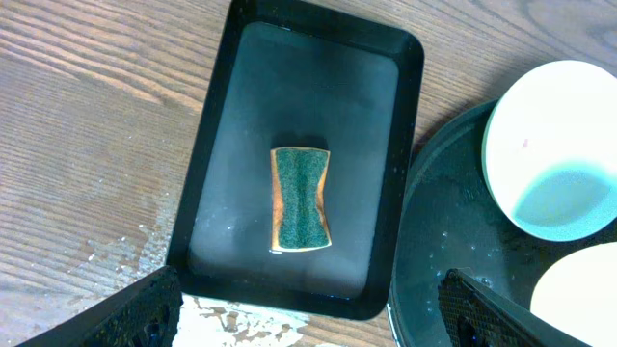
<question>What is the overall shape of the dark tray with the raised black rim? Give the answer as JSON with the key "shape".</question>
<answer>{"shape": "rectangular"}</answer>
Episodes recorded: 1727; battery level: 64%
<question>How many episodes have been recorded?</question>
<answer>1727 episodes have been recorded.</answer>
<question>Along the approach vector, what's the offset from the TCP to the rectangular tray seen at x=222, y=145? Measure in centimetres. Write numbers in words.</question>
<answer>twenty-one centimetres</answer>
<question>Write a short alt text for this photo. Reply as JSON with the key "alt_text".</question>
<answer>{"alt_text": "Top-down view of a dark tray holding a small green and tan item, beside white round dishes on a wooden surface"}</answer>
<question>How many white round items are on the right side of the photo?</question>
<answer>There are two white round items on the right.</answer>
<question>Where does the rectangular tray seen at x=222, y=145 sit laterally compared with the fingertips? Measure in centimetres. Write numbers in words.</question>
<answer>eight centimetres to the left</answer>
